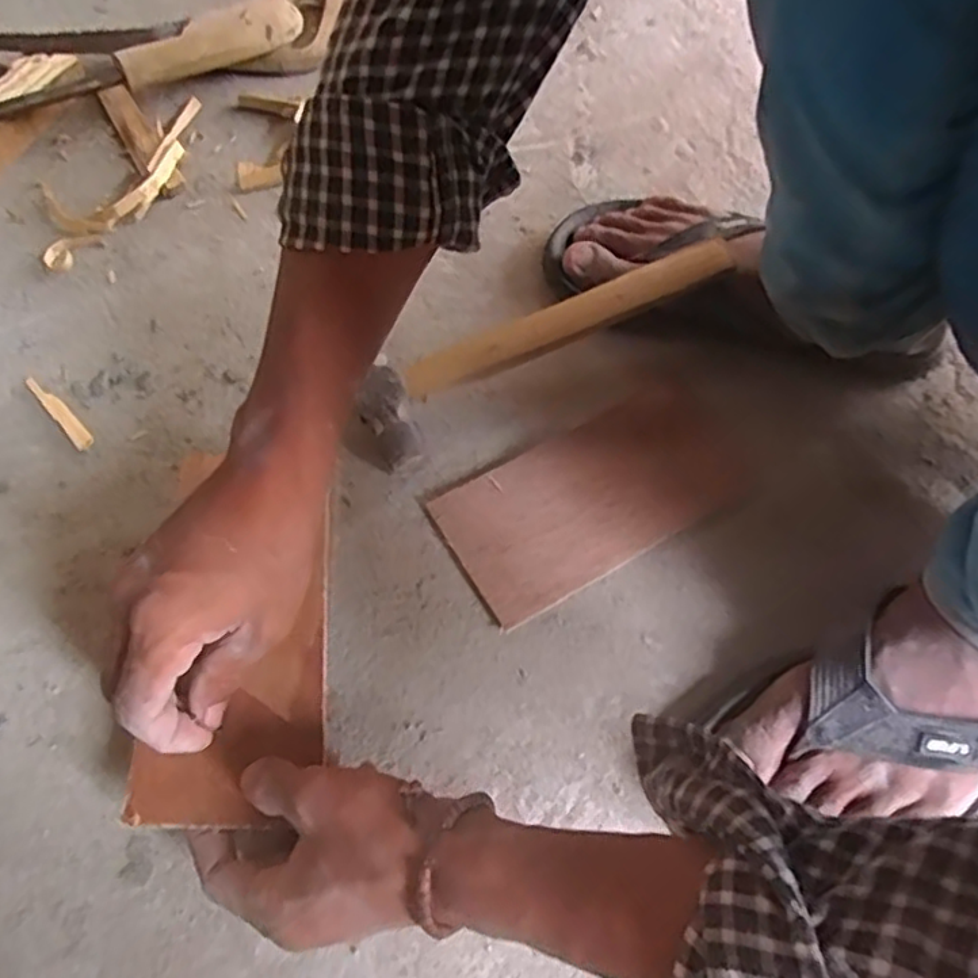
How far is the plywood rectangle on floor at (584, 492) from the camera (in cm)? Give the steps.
Endpoints: (462, 572), (720, 427)
Actual size ≈ 18.8 cm
Apparent size = √((720 − 462)² + (572 − 427)²) = 296 px
Focal length ≈ 750 px
Distance from the camera = focal length × actual size / apparent size = 750 × 18.8 / 296 = 47.6 cm
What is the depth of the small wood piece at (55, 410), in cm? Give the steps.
Endpoints: (31, 378), (89, 449)
Actual size ≈ 6.0 cm
Apparent size = √((89 − 31)² + (449 − 378)²) = 92 px
Distance from the camera = focal length × actual size / apparent size = 750 × 6.0 / 92 = 48.9 cm
